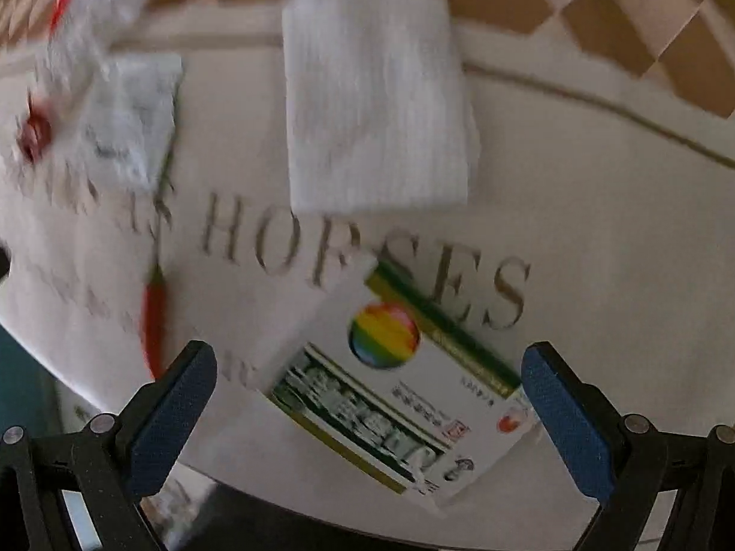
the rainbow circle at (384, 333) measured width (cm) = 2.7
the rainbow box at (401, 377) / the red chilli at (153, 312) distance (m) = 0.128
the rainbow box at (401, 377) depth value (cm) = 14.3
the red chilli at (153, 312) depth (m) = 0.167
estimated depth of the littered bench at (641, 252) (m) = 0.132
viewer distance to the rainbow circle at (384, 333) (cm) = 14.4
